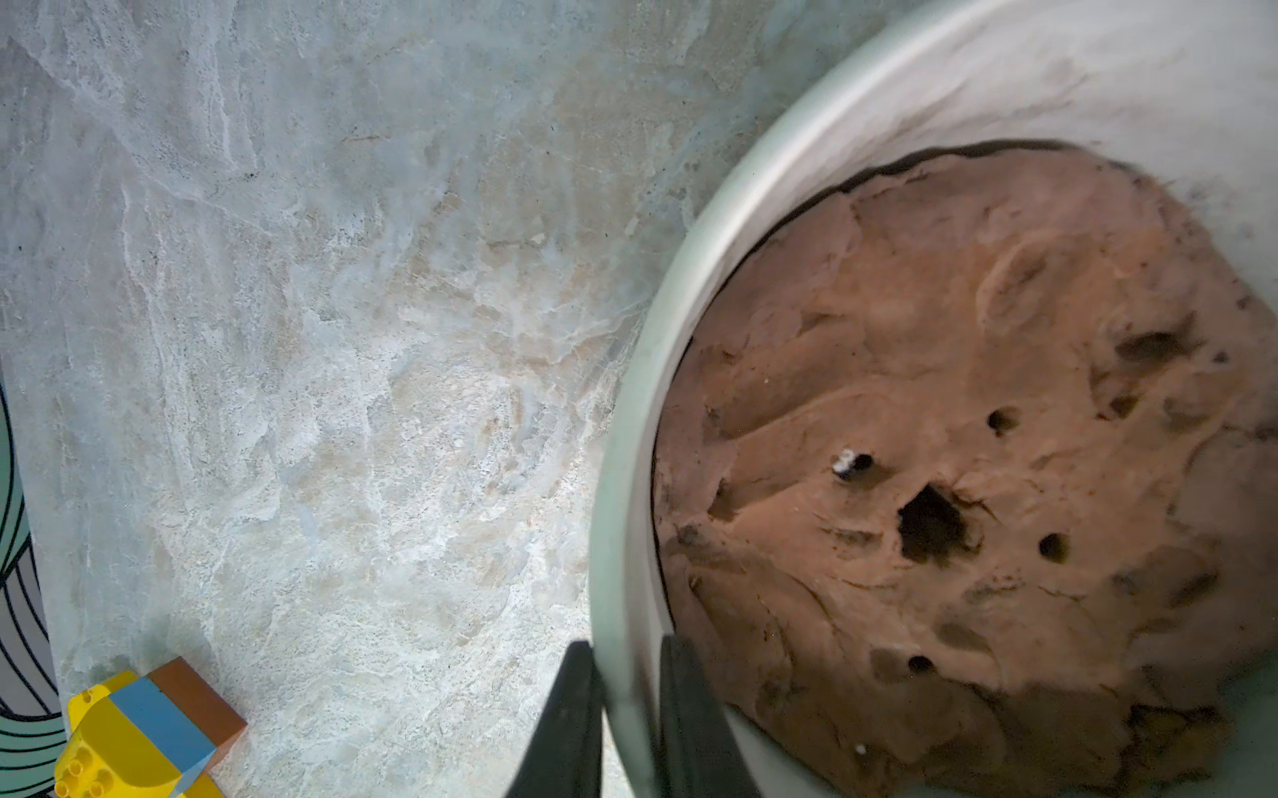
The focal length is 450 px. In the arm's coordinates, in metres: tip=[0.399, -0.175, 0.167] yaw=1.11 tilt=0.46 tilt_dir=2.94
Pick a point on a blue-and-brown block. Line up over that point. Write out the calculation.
Blue-and-brown block: pixel (188, 749)
Spot straight below the gripper: (632, 657)
Error right in the image ≈ -0.283 m
Error up in the image ≈ -0.146 m
Image right, in the arm's axes = (cos(yaw), sin(yaw)) = (cos(1.11), sin(1.11)) = (0.445, 0.896)
Image up, in the arm's axes = (-sin(yaw), cos(yaw)) = (-0.896, 0.445)
Move = error right × image right + error up × image up = -0.283 × (0.445, 0.896) + (-0.146) × (-0.896, 0.445) = (0.005, -0.319) m
Goal = tip + move = (0.399, -0.175) + (0.005, -0.319) = (0.404, -0.494) m
Length of the move = √(0.005² + (-0.319)²) = 0.319 m
Lined up to begin with (within 0.02 m)? 0.319 ≥ 0.02, so no
